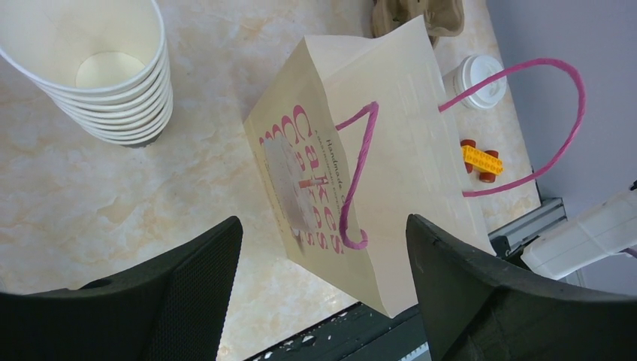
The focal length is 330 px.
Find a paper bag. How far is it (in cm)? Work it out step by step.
Position in the image: (343, 73)
Edge pixels: (322, 36), (407, 307)
Span in the image = sqrt((407 - 322)**2 + (307 - 36)**2) = 284 px
Physical span ~ 20.3 cm
Distance from the camera = focal length * physical span / span in the image = 330 * 20.3 / 284 = 23.6 cm
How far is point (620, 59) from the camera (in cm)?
58.2
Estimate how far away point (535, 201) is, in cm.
71.8
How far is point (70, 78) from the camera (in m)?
0.27
